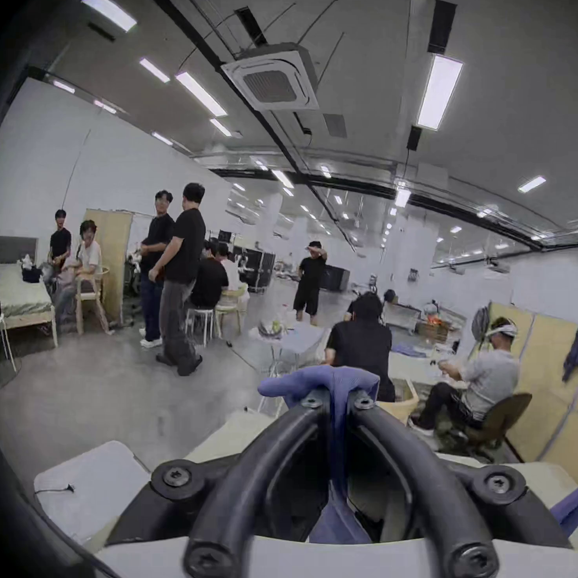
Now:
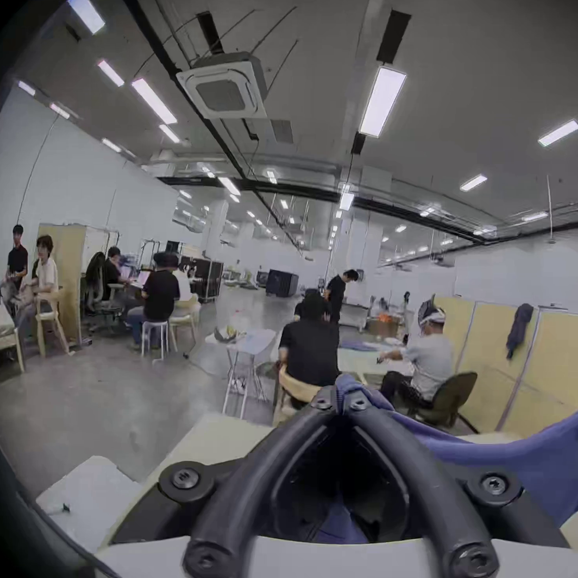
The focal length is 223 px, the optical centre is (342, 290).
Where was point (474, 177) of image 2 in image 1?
[532, 179]
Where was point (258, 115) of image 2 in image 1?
[310, 106]
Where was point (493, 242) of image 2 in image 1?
[551, 249]
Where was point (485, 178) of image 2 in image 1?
[543, 180]
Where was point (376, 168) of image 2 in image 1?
[432, 165]
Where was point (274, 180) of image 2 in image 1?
[328, 174]
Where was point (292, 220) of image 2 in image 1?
[345, 216]
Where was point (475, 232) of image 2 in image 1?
[533, 237]
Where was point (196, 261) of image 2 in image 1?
[247, 251]
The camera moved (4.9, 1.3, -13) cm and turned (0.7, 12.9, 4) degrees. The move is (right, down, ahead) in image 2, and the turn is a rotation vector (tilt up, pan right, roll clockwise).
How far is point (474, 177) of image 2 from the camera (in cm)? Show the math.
In image 1: (532, 179)
Lens distortion: too large to triangulate
Depth by eye ~ 529.3 cm
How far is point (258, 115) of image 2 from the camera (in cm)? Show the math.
In image 1: (310, 106)
Lens distortion: too large to triangulate
Depth by eye ~ 226.5 cm
